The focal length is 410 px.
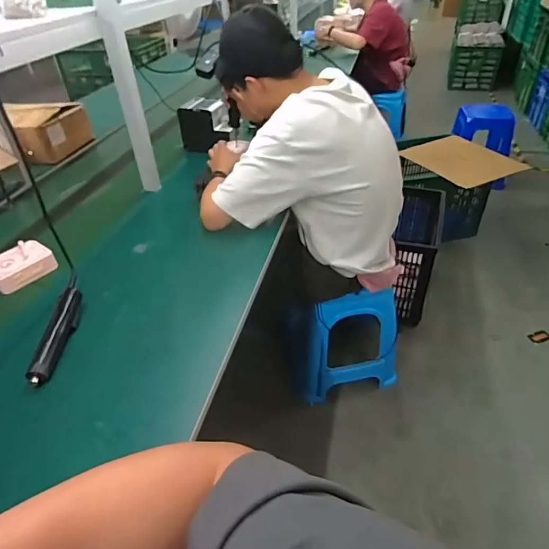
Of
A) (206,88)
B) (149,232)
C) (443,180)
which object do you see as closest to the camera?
(149,232)

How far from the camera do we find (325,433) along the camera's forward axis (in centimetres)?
136.0

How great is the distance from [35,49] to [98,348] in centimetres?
56.9

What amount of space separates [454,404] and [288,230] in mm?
833

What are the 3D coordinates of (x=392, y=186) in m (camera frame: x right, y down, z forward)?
(0.319, -0.236, 1.111)

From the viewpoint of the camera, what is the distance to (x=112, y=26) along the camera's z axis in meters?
0.955

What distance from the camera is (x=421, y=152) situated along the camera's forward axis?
2.115m

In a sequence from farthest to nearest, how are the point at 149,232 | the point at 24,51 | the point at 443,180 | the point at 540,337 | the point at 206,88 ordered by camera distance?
the point at 206,88 > the point at 443,180 > the point at 540,337 > the point at 149,232 > the point at 24,51

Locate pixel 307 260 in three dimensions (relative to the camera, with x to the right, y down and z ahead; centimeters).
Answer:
(9.5, -3.9, 117.8)

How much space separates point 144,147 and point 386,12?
2.077 metres

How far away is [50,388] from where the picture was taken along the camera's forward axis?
2.229ft

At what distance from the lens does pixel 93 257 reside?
936 mm

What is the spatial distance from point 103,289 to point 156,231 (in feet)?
0.756

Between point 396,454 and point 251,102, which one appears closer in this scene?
point 251,102

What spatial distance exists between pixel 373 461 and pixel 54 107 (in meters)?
1.553

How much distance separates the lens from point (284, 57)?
0.975m

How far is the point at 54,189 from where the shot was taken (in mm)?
1466

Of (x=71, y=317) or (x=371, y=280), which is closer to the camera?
(x=71, y=317)

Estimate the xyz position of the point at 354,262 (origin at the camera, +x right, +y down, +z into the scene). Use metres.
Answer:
(0.215, -0.033, 1.106)

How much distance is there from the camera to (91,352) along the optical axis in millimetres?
759

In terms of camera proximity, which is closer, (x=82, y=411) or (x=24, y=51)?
(x=82, y=411)

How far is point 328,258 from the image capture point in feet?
3.581

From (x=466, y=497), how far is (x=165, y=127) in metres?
1.687
